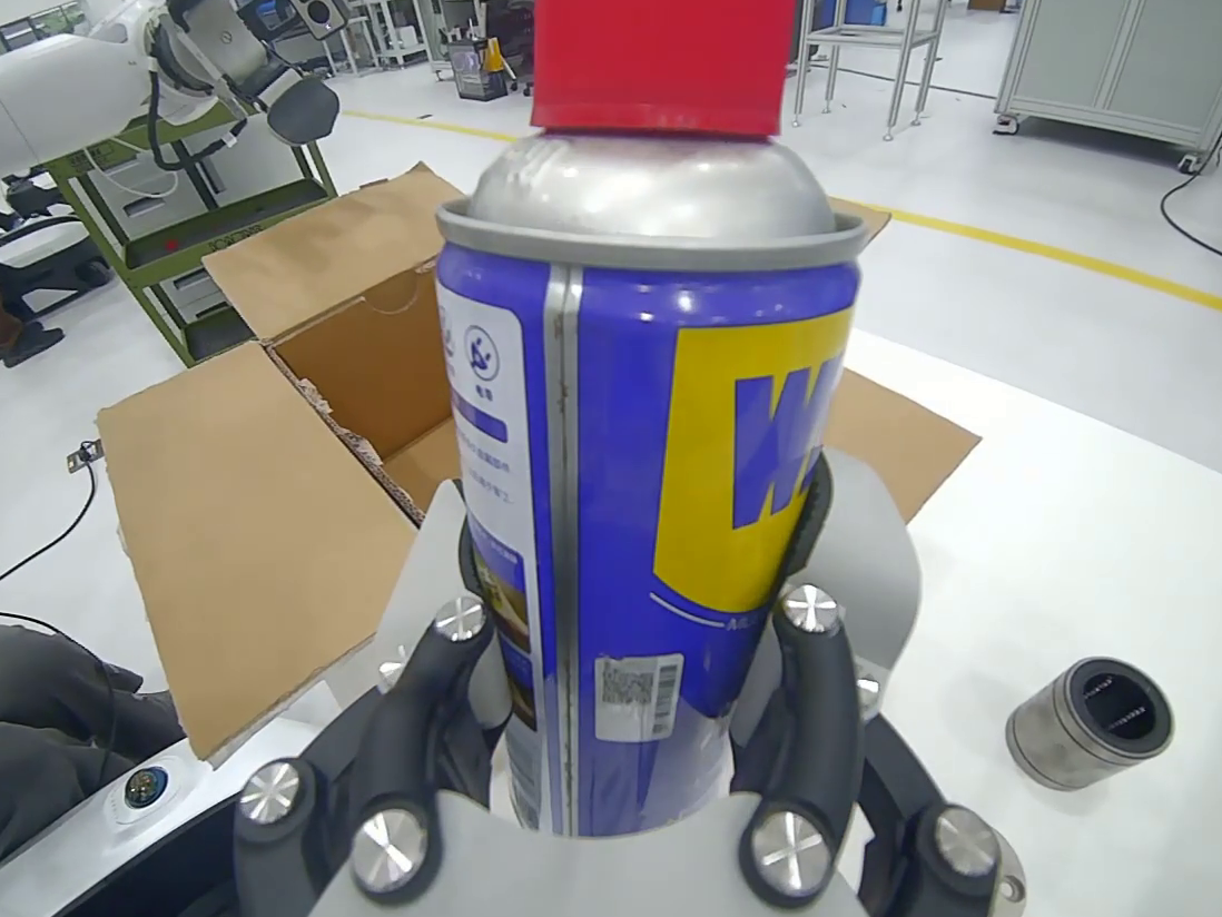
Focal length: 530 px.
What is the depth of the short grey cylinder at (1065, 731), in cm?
26.7
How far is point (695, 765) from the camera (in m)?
0.107
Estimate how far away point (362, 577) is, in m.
0.236
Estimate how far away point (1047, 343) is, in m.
1.517
